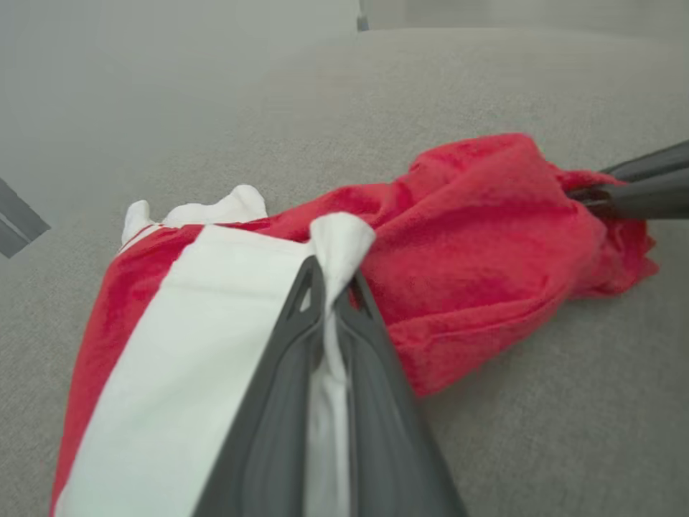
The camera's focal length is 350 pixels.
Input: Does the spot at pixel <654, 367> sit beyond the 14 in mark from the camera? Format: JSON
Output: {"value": false}
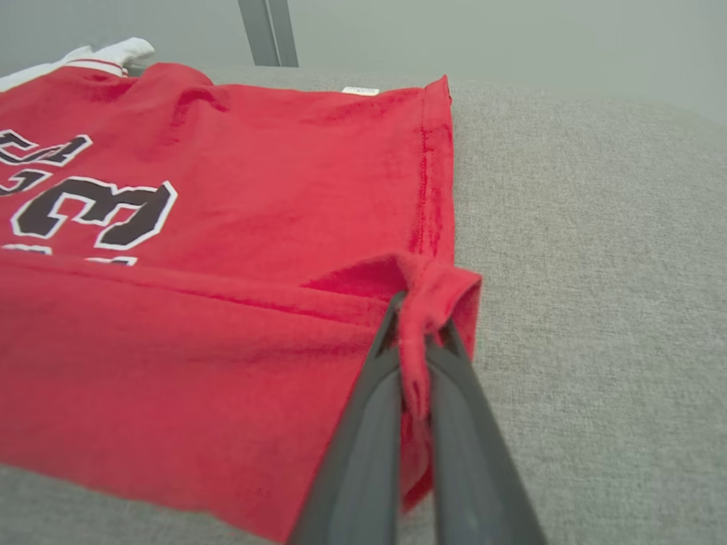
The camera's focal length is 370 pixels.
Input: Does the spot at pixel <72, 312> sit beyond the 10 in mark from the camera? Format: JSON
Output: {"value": false}
